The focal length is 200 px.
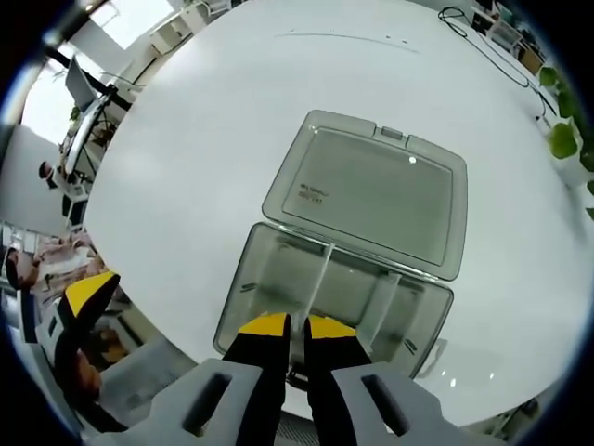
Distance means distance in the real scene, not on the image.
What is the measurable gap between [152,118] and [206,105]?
177 millimetres

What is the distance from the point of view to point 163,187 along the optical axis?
231 millimetres

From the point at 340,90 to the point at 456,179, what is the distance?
171 millimetres

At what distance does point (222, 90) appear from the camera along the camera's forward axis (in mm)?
245

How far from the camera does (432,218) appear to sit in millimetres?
130

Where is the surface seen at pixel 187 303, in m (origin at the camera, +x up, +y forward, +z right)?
(-0.090, 0.192, -0.131)

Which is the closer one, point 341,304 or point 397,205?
point 397,205

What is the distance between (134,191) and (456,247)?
0.439 meters

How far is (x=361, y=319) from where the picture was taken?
153 millimetres

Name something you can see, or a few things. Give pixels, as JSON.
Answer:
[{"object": "thin clear divider", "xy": [318, 274]}]

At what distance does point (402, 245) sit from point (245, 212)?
148mm

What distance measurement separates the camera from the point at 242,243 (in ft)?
0.619

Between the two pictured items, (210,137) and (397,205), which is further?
(210,137)

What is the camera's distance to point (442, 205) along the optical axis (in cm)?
13.0

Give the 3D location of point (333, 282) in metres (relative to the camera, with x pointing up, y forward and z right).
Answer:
(-0.048, 0.164, 0.031)

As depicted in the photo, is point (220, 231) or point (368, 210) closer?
point (368, 210)

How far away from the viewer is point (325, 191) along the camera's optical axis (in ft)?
0.498

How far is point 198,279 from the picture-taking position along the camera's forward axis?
19.3 centimetres
